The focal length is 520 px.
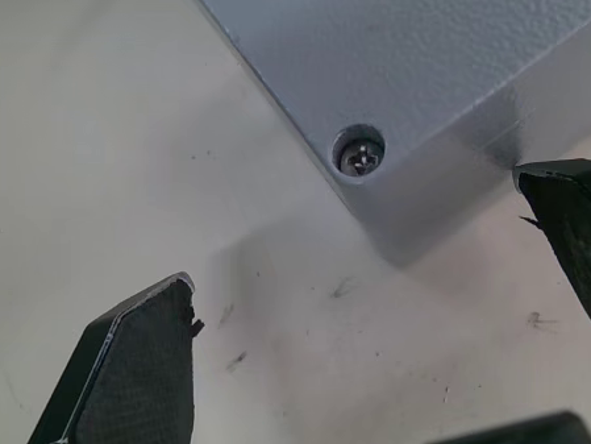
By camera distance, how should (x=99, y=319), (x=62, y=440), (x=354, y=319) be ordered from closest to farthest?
1. (x=62, y=440)
2. (x=99, y=319)
3. (x=354, y=319)

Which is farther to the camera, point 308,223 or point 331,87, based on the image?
point 308,223

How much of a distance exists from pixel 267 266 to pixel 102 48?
3.87 inches

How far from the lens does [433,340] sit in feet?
0.397

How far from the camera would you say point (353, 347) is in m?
0.125

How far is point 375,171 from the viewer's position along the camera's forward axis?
0.075 metres

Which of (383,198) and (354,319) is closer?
(383,198)

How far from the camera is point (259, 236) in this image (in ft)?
0.456

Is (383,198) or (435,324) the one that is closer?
(383,198)

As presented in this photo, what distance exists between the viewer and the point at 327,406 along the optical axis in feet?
0.404

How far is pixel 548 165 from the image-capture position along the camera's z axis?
3.62 inches

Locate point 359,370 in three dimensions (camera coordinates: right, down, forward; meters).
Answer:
(0.015, 0.035, 0.124)

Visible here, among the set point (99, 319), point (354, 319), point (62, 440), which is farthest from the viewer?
point (354, 319)

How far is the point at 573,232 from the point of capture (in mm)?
85

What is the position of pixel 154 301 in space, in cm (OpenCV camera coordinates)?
(-2.5, 1.4, 9.5)

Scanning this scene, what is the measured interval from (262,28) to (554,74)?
0.150 ft

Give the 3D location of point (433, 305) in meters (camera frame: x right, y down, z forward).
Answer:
(0.032, 0.019, 0.123)

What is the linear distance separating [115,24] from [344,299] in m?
0.122

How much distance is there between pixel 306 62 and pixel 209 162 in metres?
0.074

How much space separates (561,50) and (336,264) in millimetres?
75

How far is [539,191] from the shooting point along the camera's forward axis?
95 mm

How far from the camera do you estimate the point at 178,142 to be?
154 mm
